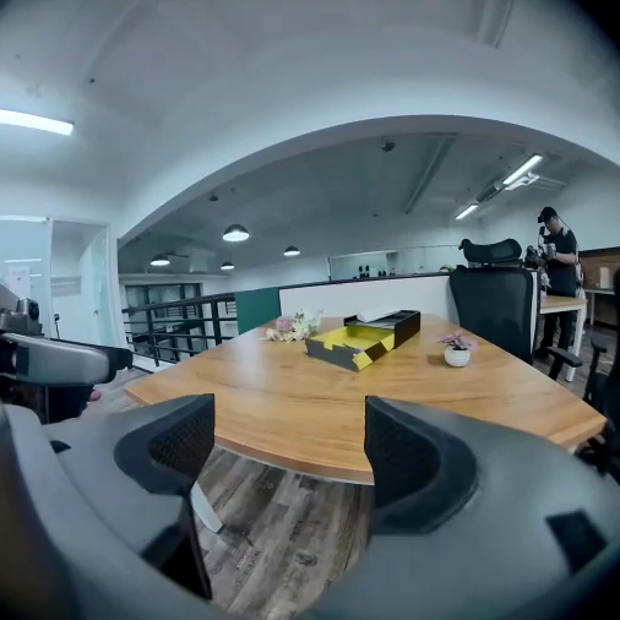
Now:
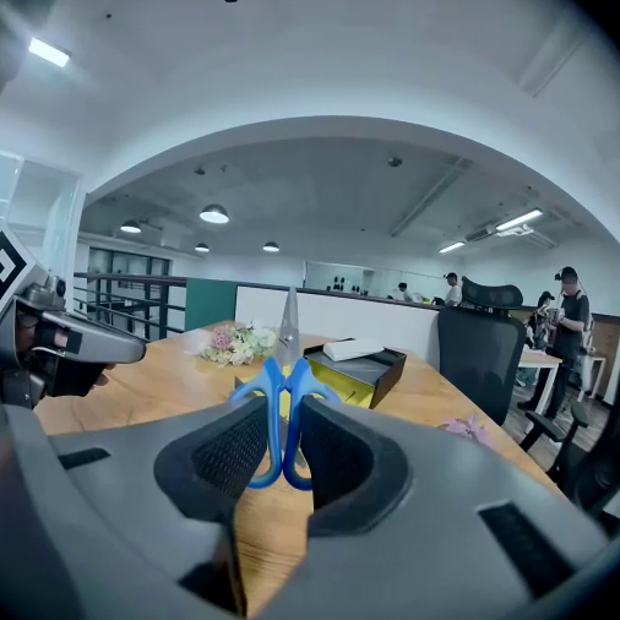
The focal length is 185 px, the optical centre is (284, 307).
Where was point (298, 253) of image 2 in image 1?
[318, 251]
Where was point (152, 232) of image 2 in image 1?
[180, 261]
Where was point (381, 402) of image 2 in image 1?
[404, 343]
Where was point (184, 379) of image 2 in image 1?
[268, 352]
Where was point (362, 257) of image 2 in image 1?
[381, 241]
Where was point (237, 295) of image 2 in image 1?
[279, 297]
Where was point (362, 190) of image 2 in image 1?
[365, 178]
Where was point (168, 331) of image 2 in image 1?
[222, 340]
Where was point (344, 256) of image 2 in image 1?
[364, 244]
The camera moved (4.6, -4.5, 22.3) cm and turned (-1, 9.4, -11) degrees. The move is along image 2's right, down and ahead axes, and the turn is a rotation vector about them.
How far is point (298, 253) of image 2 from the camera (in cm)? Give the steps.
Match in image 1: (318, 251)
Lens distortion: small
With the camera's turn undone = (318, 251) rotated by (1, -9.4, 11) degrees = (298, 253)
Disparity in x = 298 - 298 = 0 px, too small to triangulate
Depth by eye ~ 524.3 cm
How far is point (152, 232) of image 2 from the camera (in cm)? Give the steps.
Match in image 1: (180, 261)
Lens distortion: too large to triangulate
Depth by eye ~ 443.3 cm
